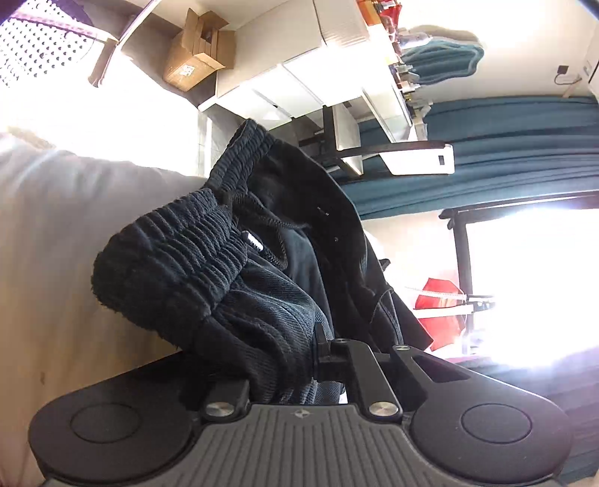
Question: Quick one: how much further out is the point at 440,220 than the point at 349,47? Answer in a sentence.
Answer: The gap is 3.2 ft.

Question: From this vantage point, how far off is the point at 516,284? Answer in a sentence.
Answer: It's about 5.3 ft away.

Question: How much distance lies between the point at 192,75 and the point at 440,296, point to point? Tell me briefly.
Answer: Somewhere around 5.1 ft.

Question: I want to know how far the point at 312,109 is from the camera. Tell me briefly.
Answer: Around 3.9 ft.

